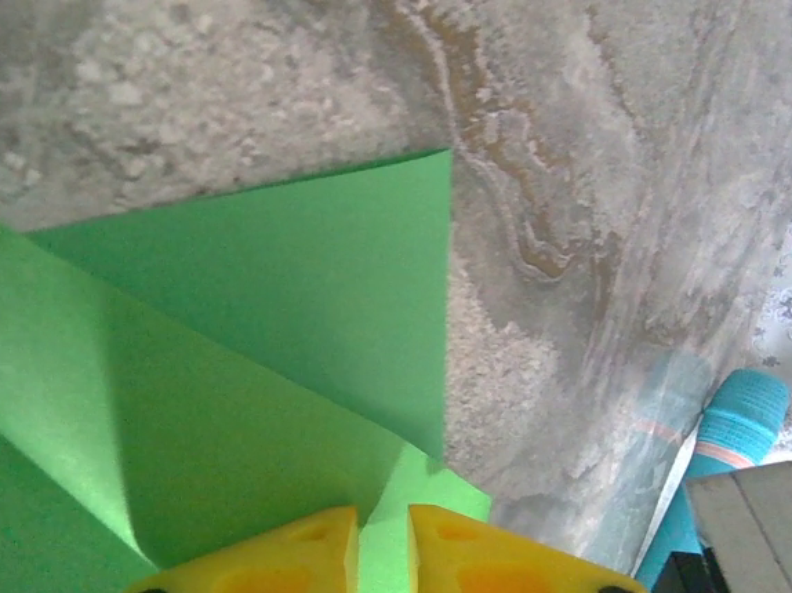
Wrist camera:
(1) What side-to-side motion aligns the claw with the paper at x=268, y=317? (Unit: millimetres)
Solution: Left 16 mm
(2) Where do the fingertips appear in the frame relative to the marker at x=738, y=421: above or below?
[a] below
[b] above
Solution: a
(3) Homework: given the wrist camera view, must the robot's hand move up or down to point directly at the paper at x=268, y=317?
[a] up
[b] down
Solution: a
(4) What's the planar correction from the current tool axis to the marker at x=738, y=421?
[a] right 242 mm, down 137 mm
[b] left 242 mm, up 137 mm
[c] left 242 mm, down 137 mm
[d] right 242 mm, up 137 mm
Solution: a
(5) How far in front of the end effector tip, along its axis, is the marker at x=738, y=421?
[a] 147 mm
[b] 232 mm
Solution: b
